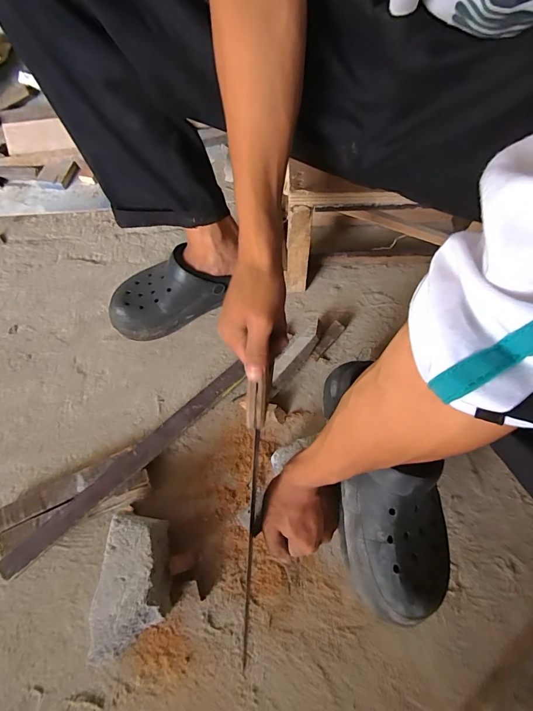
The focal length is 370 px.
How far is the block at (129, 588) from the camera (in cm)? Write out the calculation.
Opposite edges: (132, 512), (95, 665)
Real size: about 19.4 cm
Apparent size = sqrt((132 - 95)^2 + (665 - 512)^2) = 157 px
Distance from the camera = focal length * real size / apparent size = 370 * 19.4 / 157 = 45.7 cm
